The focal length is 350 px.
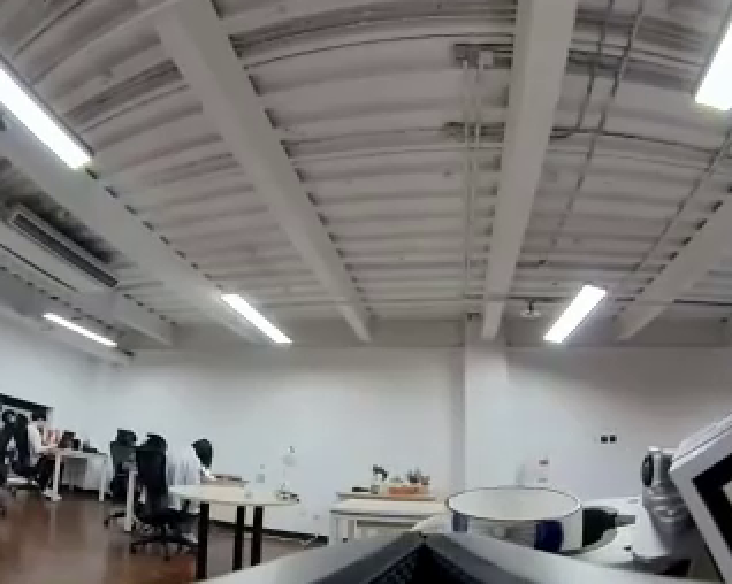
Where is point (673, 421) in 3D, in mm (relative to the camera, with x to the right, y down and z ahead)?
(3873, 1479, 3172)

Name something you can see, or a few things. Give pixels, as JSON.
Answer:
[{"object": "cup", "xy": [514, 518]}]

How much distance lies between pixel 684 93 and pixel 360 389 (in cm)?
411.4

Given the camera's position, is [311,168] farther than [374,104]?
Yes

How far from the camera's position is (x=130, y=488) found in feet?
9.704

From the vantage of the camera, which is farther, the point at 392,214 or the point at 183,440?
the point at 183,440

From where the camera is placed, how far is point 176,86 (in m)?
1.881

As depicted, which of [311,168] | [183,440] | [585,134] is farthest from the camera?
[183,440]

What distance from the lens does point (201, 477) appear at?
2.847 metres

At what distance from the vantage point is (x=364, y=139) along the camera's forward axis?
2210 millimetres

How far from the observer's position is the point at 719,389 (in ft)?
10.397

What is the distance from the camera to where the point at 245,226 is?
305.8 cm

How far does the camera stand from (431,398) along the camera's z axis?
13.088ft

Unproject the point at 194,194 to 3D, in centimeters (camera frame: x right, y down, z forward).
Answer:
(-136.5, -81.2, 271.1)

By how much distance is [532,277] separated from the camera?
133.77 inches

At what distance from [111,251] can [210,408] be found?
2302 mm

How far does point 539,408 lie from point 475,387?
33.11 inches

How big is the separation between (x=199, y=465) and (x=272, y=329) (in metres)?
1.525
